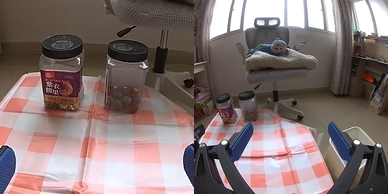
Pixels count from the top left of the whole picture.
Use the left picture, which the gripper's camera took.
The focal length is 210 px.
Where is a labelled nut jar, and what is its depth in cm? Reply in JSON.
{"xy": [62, 77], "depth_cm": 46.8}
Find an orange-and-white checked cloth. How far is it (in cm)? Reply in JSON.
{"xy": [104, 191], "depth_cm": 34.0}
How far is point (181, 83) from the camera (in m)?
1.155
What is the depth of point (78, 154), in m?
0.411
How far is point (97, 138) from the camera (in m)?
0.450
